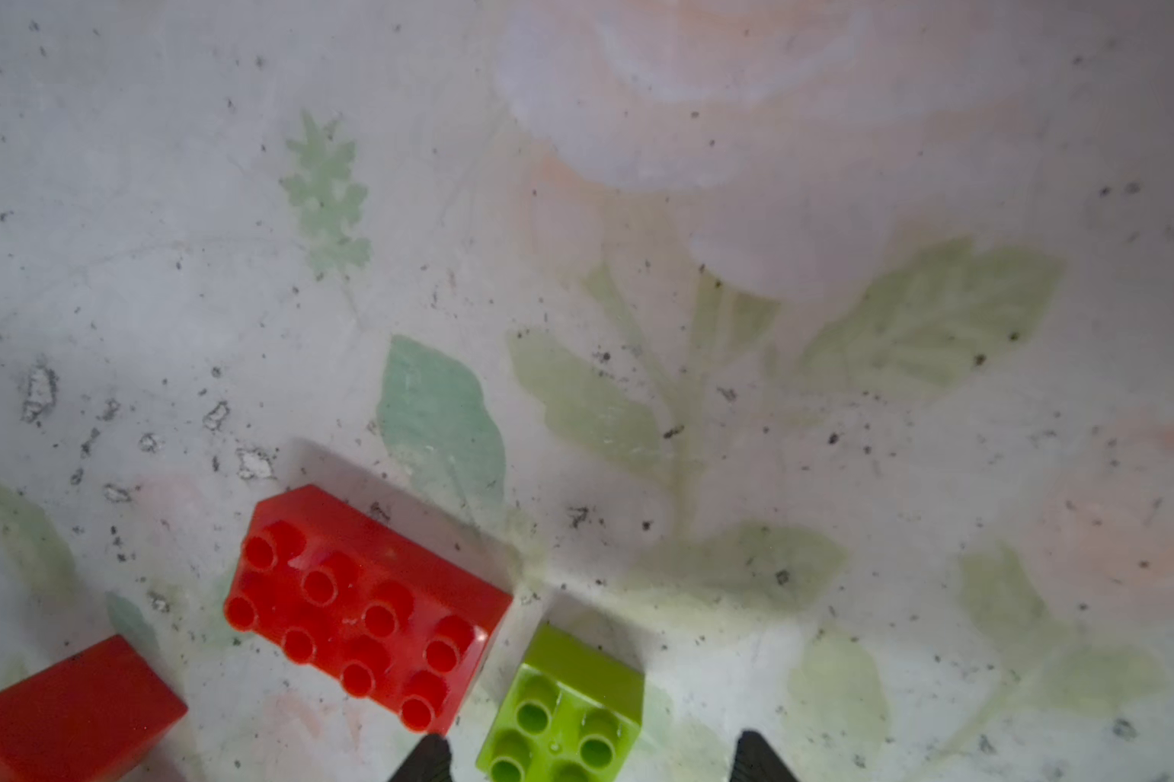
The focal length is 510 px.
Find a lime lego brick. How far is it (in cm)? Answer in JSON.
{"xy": [566, 726], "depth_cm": 12.2}
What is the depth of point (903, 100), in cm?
10.5
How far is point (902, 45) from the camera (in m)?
0.10
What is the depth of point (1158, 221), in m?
0.10
